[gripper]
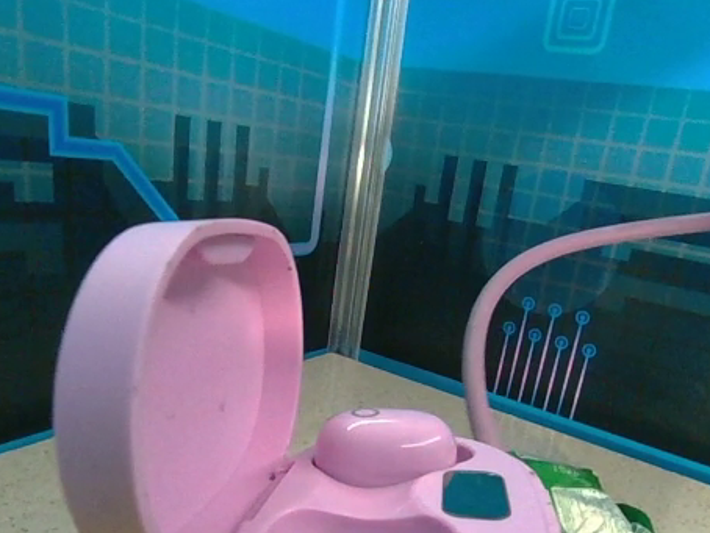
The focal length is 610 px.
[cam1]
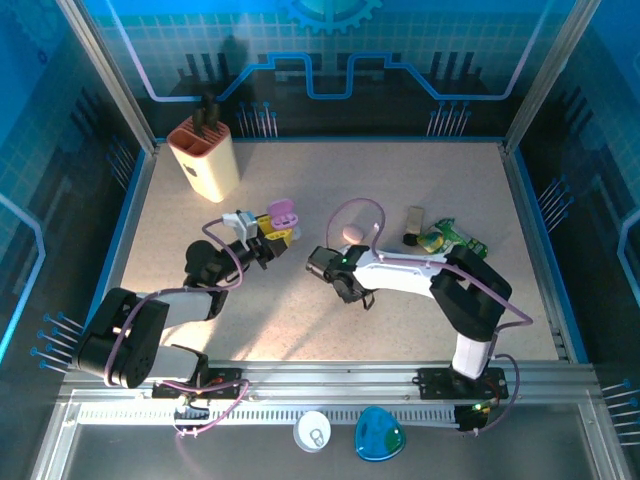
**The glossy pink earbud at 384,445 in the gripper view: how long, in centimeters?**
2.1 cm

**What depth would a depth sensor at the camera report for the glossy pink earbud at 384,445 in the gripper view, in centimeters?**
8.6 cm

